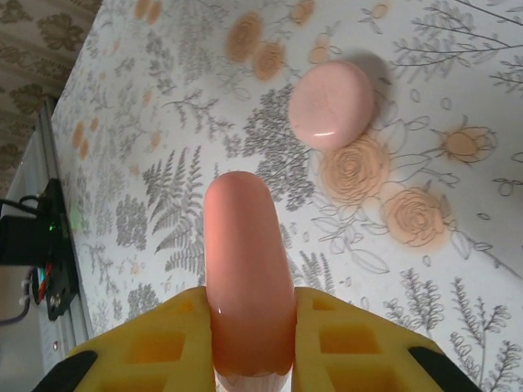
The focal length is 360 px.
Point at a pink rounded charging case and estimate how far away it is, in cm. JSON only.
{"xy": [332, 101], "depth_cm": 18.4}
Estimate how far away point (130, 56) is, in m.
0.426
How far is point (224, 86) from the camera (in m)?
0.284
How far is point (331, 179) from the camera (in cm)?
20.0
